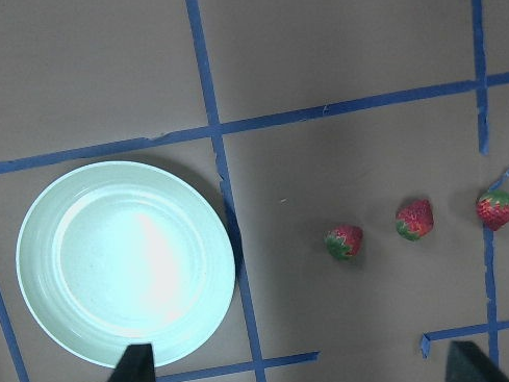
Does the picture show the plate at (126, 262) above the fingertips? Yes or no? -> Yes.
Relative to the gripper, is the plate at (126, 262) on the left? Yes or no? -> Yes.
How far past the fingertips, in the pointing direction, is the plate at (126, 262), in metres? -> Approximately 0.293 m.
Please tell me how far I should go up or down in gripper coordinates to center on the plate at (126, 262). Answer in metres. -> Down 0.047 m.
